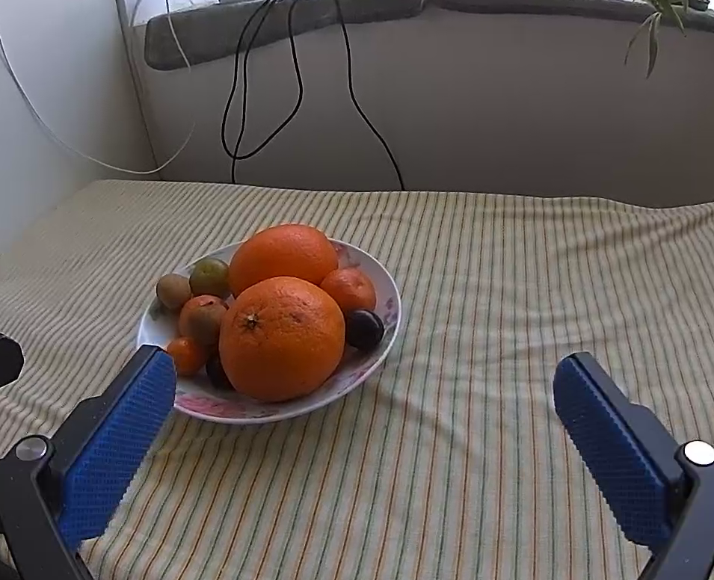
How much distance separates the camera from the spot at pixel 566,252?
360 millimeters, roughly.

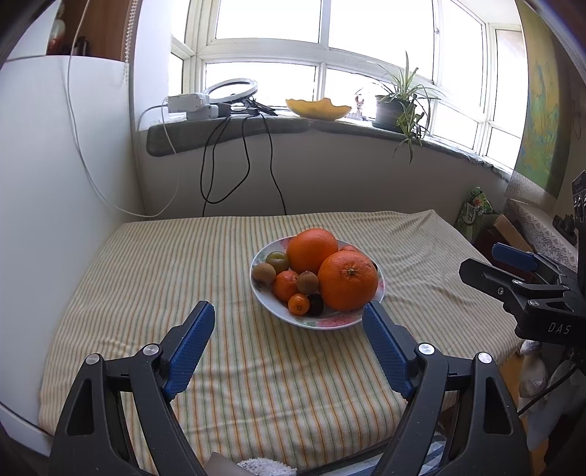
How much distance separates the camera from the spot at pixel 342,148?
556 millimeters, roughly.

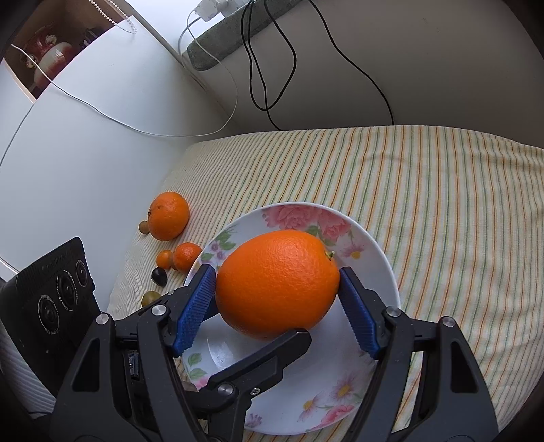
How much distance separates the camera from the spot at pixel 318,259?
103 millimeters, roughly.

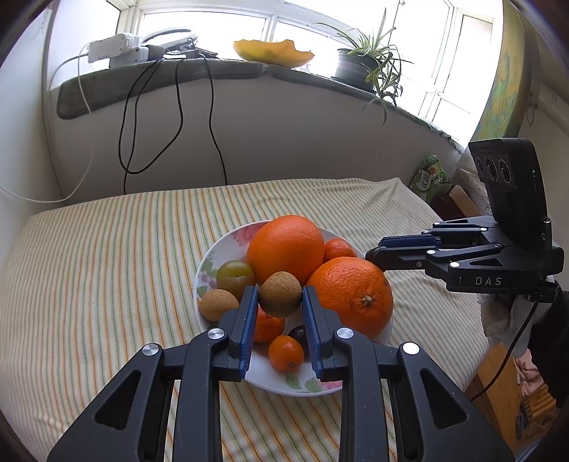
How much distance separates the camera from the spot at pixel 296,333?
158 millimeters, roughly.

